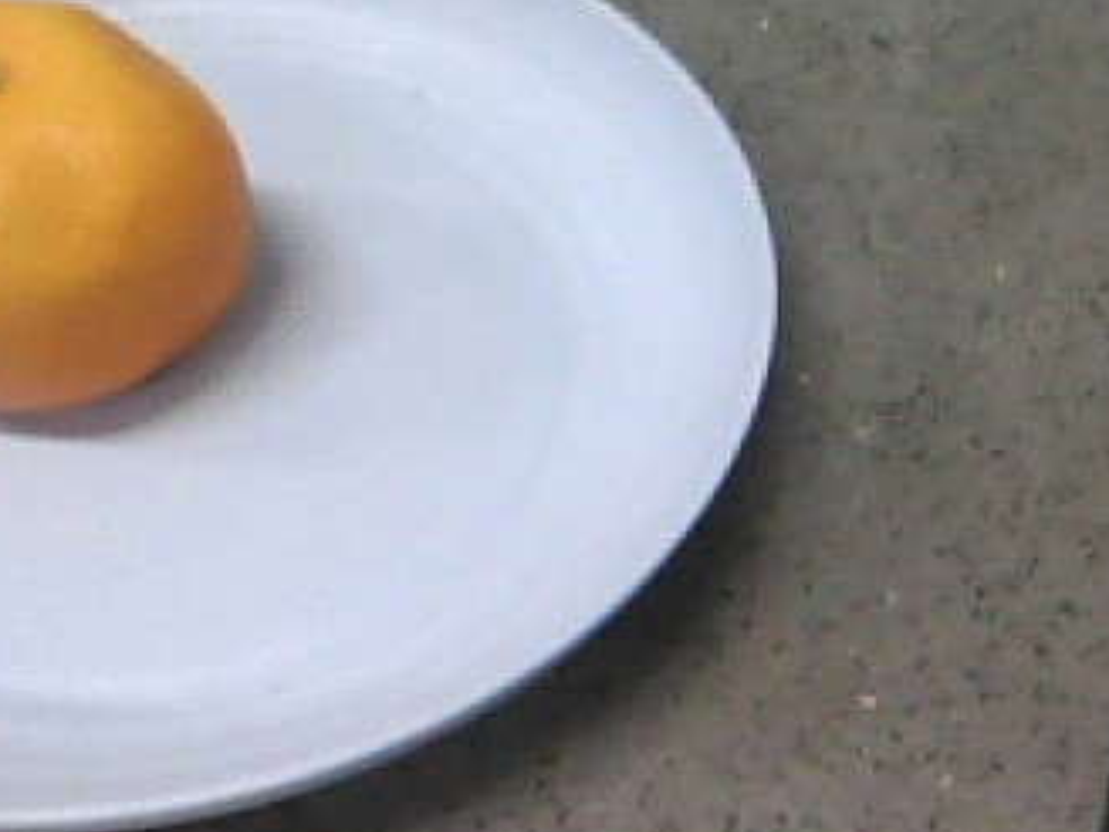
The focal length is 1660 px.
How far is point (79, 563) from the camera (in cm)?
29.0
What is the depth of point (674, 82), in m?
0.33
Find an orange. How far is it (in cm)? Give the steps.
Pixel: (25, 211)
Endpoints: (23, 1), (23, 410)
Size in pixels = 410 - 1 = 409 px
Actual size: about 7.1 cm
Distance from the camera = focal length * actual size / size in pixels = 1660 * 7.1 / 409 = 28.8 cm
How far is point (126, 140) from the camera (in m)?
0.28
